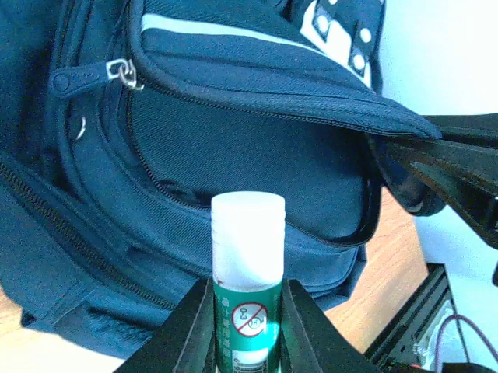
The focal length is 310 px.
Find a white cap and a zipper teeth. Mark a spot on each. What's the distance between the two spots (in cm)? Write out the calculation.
White cap: at (247, 225), depth ≈ 7.7 cm
Zipper teeth: at (18, 186), depth ≈ 13.3 cm
Difference in the image plane ≈ 10.1 cm
Depth difference = 13.3 − 7.7 = 5.6 cm
Total distance = √(difference in the image plane² + depth difference²) = √(10.1² + 5.6²) = 11.5 cm
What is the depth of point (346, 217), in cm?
25.2
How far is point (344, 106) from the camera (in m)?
0.124
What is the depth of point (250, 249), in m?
0.078
